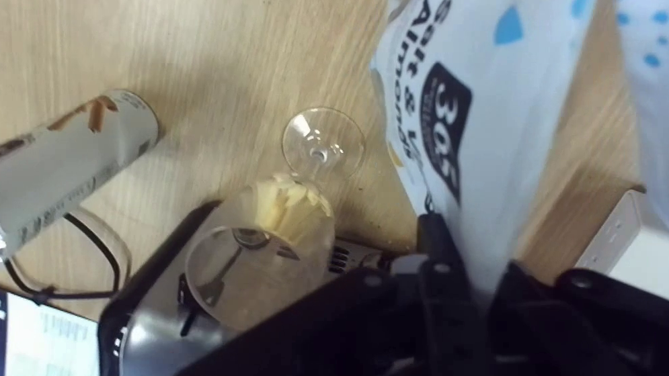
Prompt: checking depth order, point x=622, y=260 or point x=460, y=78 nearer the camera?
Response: Point x=460, y=78

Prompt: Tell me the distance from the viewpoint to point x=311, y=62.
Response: 42.8 centimeters

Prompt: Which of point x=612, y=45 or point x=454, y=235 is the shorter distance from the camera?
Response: Point x=454, y=235

